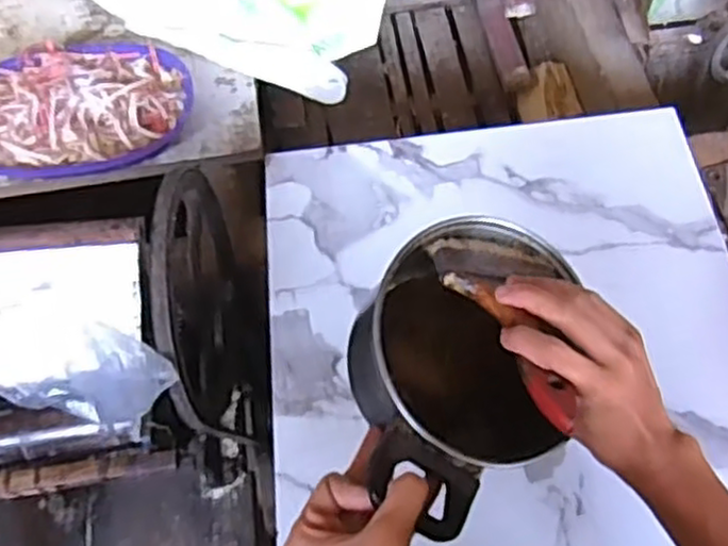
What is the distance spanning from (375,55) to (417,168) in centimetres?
65.3

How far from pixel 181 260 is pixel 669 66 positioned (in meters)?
0.868

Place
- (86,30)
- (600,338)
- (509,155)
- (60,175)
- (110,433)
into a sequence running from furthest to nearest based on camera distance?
(86,30) → (60,175) → (509,155) → (110,433) → (600,338)

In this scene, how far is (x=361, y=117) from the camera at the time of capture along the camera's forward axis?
1389 millimetres

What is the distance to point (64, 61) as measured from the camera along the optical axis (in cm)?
114.7

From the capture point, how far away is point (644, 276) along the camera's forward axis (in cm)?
76.2

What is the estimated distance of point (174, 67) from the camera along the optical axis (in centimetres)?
115.1

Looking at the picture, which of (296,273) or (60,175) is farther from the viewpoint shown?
(60,175)

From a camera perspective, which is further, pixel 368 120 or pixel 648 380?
pixel 368 120

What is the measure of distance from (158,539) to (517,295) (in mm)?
627

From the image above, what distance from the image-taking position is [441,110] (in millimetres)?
1387

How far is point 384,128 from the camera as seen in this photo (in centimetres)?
138.1

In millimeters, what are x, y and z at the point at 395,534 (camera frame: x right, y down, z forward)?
(22, 143, 428)

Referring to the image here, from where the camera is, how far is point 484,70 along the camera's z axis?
1411 millimetres

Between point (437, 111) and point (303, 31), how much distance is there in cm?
31.1

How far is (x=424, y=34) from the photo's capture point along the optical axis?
146.8 cm

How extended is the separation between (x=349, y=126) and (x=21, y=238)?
752 mm

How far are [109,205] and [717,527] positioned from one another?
109.3cm

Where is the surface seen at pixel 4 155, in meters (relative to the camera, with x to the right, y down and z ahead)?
(-0.454, -0.162, 1.095)

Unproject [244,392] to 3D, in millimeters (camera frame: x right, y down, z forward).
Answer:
(-140, 147, 1018)

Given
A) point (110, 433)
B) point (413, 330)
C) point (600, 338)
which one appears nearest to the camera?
point (600, 338)

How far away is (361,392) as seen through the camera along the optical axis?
0.543 m

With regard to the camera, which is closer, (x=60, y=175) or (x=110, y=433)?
(x=110, y=433)
